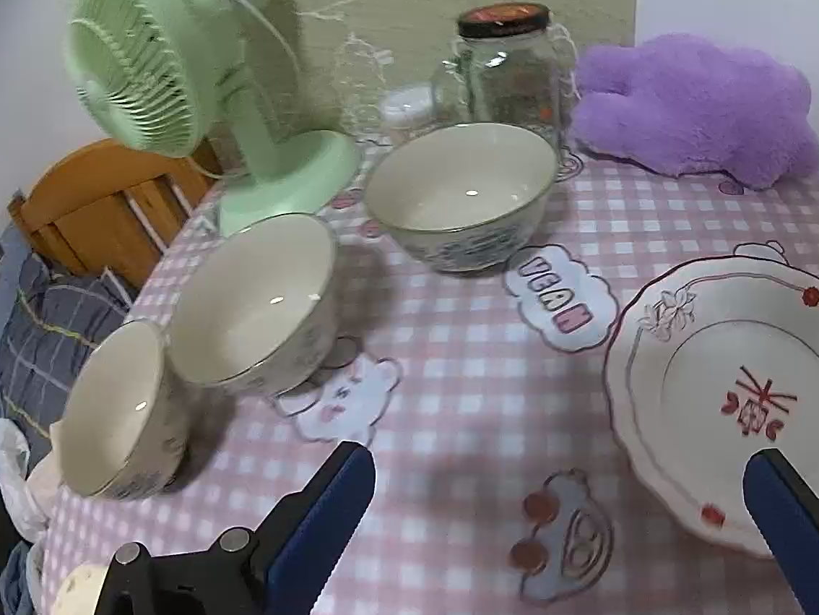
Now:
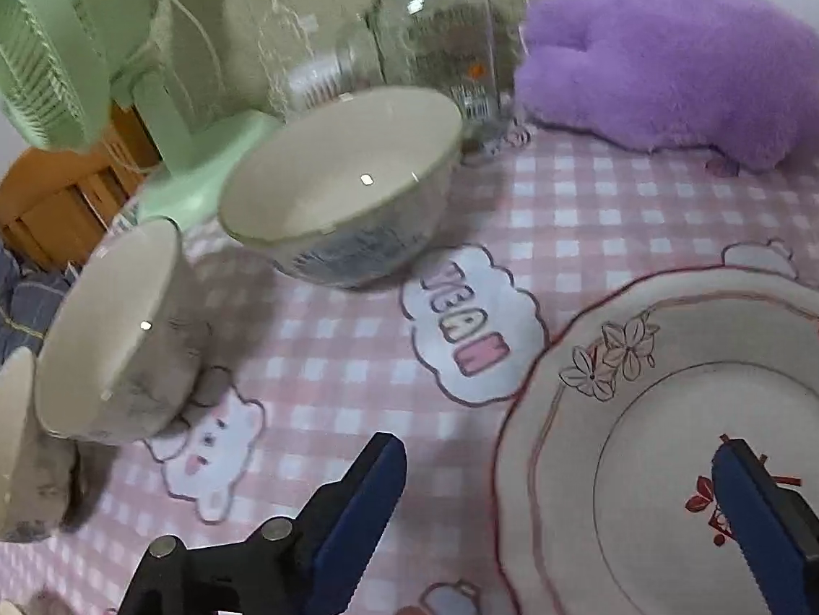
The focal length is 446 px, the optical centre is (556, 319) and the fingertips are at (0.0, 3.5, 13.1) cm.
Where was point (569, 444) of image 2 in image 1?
[645, 368]
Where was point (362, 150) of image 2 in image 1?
[468, 170]
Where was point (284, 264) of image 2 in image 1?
[429, 251]
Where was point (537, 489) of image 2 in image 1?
[631, 391]
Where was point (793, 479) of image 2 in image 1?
[791, 396]
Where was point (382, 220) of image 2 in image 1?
[513, 222]
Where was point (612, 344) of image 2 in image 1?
[668, 305]
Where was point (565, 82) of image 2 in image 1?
[612, 122]
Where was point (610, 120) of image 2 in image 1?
[647, 152]
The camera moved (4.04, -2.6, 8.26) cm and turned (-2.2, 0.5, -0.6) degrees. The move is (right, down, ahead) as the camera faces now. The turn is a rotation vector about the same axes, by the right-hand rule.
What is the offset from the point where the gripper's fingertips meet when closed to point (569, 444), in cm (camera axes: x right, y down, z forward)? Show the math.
Same point in image 1: (645, 368)
Lens distortion: small
With the camera's turn undone = (645, 368) rotated by (2.2, -0.5, 0.6) degrees = (640, 352)
Disparity in y = 352 − 444 = -92 px
Pixels from centre = 352 − 319 = 33 px
Depth = (focal length × move down − pixels from centre × move ahead) / disparity = (446 × (-2.6) − 33 × 8.26) / (-92) = (-1159.6 − 272.58) / (-92) = -1432.18 / (-92) = 15.6 cm
Right of the camera ≈ 0.5 cm
Down from the camera ≈ 4.5 cm
From the fingertips = (right, down, depth) − fingertips = (0.5, 4.5, 15.6) − (0.0, 3.5, 13.1) = (0.5, 1.0, 2.5) cm
Is that point where the fingertips would close? no
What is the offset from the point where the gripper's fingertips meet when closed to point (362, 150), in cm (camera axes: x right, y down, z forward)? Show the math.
Same point in image 1: (468, 170)
Lens distortion: too large to triangulate
Estimated depth ≈ 21.6 cm
Right of the camera ≈ -10.7 cm
Down from the camera ≈ -9.3 cm
From the fingertips = (right, down, depth) − fingertips = (-10.7, -9.3, 21.6) − (0.0, 3.5, 13.1) = (-10.7, -12.8, 8.5) cm
Is that point where the fingertips would close? no
